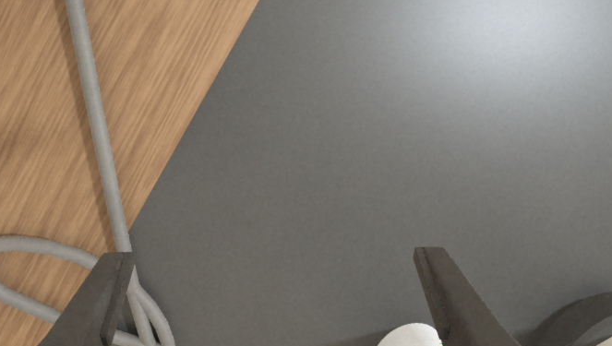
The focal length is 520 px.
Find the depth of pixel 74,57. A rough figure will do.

0.20 m

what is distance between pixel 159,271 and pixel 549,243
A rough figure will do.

0.22 m

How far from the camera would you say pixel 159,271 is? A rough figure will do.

0.24 m

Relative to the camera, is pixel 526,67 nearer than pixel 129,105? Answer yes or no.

No

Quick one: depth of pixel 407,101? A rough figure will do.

0.25 m

